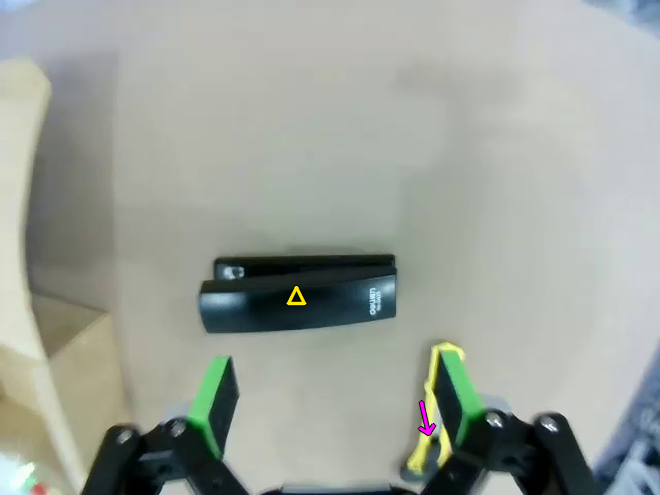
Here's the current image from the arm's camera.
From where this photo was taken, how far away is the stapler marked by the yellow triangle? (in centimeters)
Roughly 20.2 cm.
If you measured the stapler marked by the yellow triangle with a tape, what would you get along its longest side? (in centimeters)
Best guess, 11.0 cm.
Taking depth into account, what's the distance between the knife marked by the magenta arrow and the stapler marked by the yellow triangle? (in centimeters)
My estimate is 16.9 cm.
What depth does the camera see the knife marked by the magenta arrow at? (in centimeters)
Looks like 26.9 cm.
